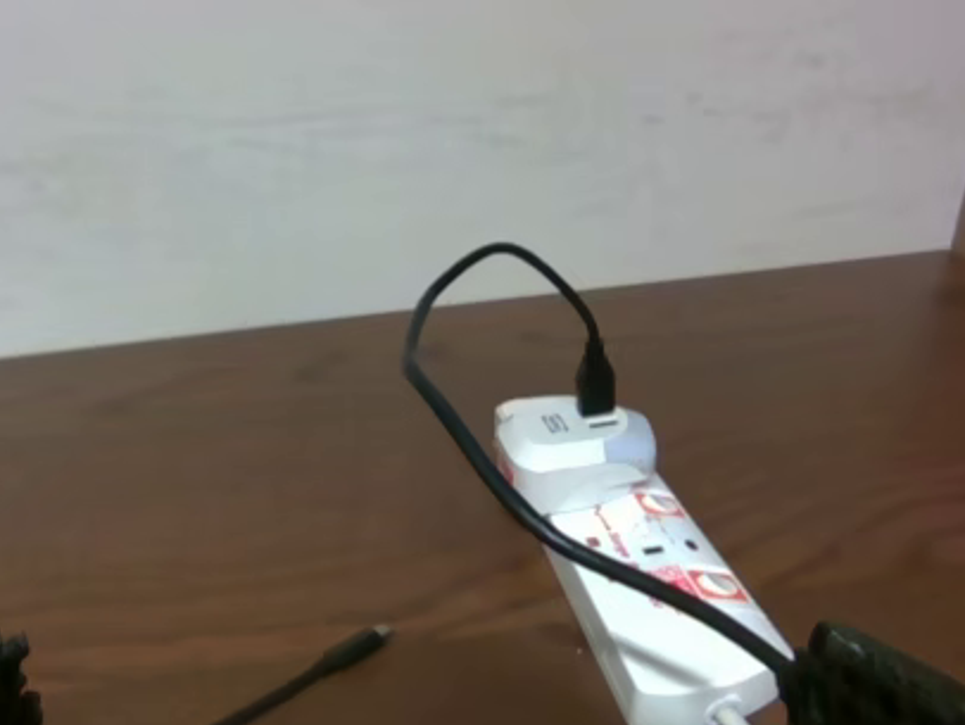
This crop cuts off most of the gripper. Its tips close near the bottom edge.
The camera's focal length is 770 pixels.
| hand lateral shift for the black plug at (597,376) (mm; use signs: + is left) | -88 |
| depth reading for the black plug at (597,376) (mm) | 338 |
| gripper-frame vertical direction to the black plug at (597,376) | down |
